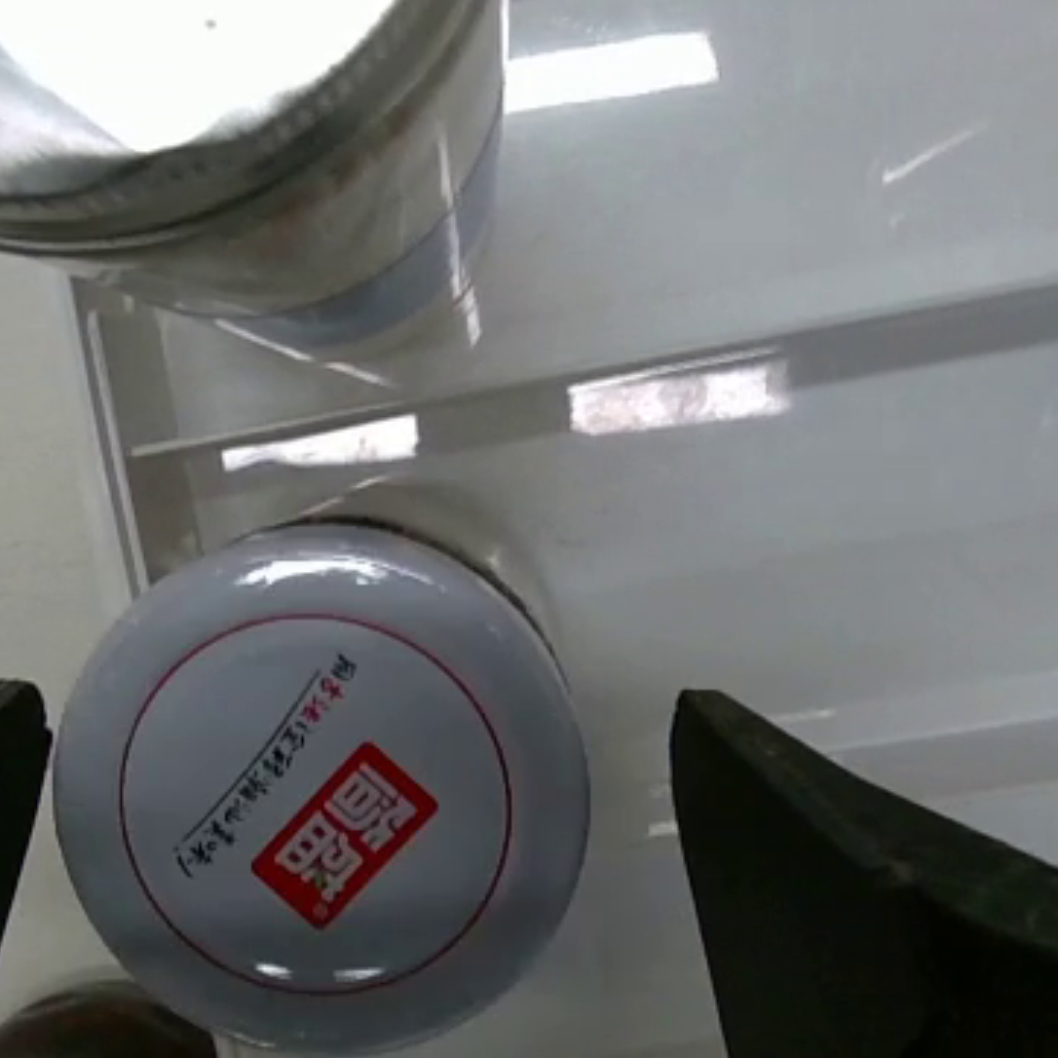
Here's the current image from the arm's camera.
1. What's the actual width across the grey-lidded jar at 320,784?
6.0 centimetres
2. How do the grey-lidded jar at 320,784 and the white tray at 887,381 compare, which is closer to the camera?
The grey-lidded jar
